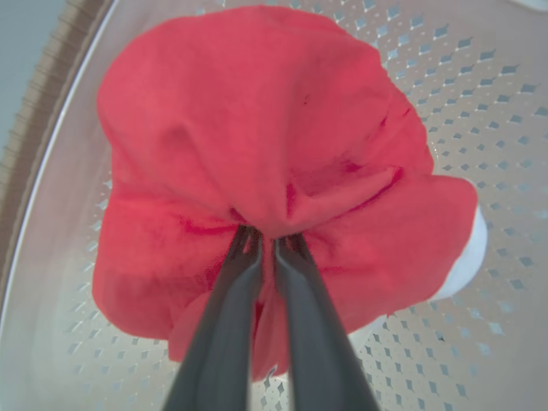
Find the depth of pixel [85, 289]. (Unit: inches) 7.5in
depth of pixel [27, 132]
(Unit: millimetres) 124mm
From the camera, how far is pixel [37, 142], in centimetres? 13.0cm
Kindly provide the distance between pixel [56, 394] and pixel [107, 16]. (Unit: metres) 0.203m
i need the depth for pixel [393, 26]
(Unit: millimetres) 148mm
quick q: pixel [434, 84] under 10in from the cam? yep
